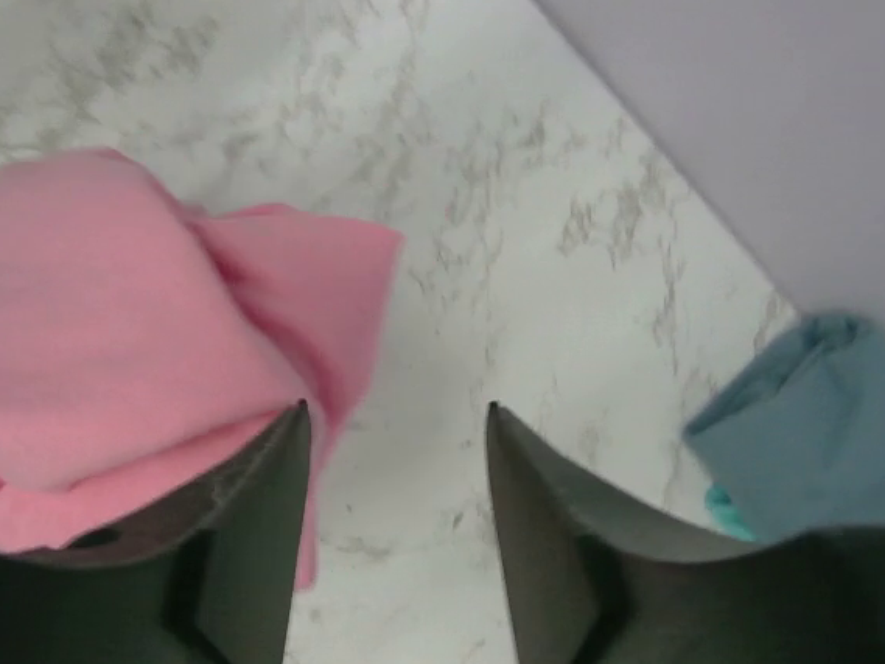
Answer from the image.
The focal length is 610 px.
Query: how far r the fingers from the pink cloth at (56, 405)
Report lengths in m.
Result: About 0.120 m
